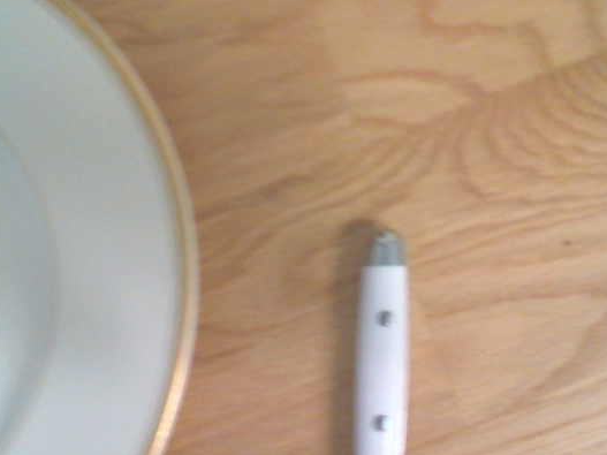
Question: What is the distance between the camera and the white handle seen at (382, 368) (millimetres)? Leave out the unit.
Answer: 220

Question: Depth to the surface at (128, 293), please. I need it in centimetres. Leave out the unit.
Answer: 21.9

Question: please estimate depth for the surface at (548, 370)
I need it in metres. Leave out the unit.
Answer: 0.233

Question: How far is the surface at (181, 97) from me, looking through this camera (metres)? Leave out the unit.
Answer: 0.243

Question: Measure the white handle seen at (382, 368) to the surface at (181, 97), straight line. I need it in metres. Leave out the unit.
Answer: 0.114

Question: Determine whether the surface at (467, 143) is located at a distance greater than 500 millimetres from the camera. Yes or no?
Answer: No

